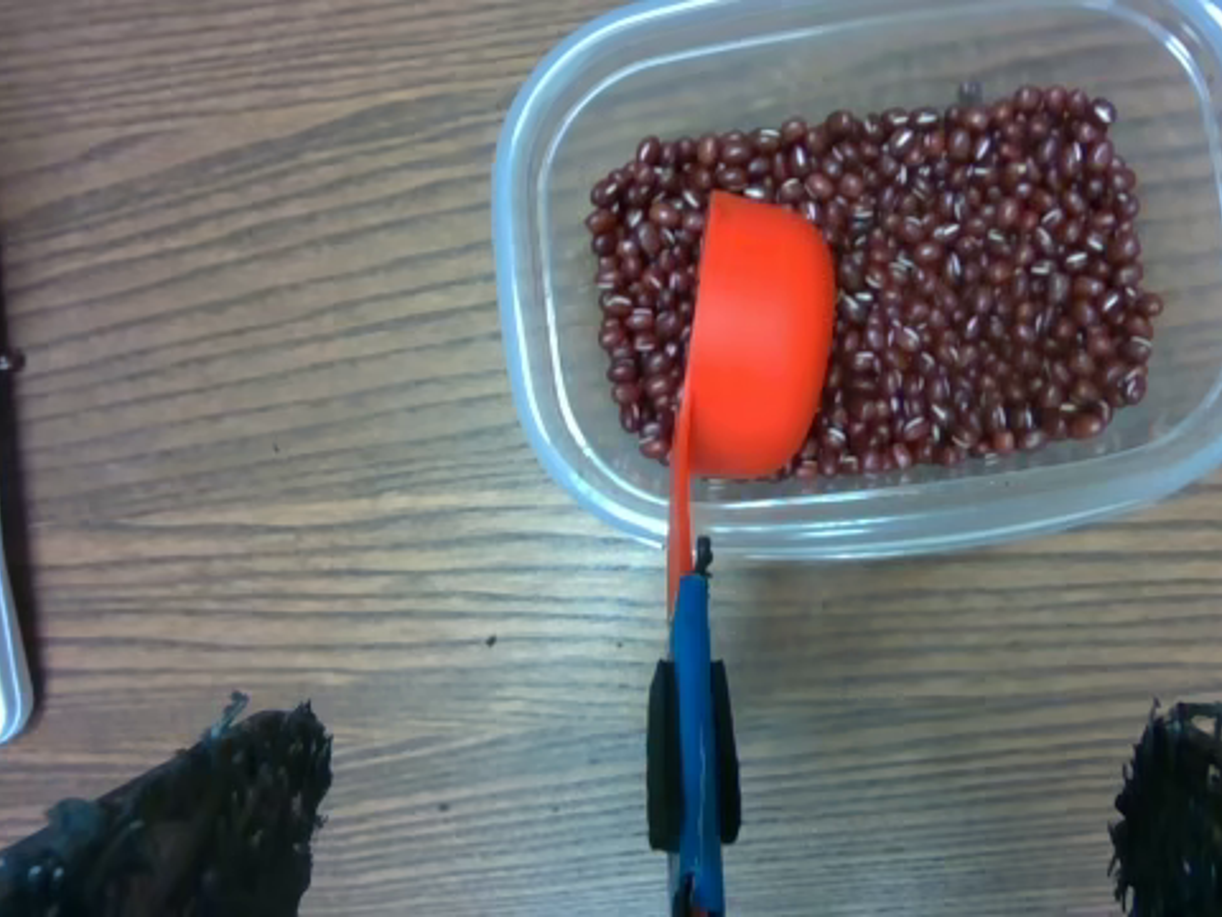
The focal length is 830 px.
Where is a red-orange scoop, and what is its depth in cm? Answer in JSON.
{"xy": [767, 281], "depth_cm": 16.3}
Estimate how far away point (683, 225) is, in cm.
20.8
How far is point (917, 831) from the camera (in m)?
0.234
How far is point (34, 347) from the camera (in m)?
0.256
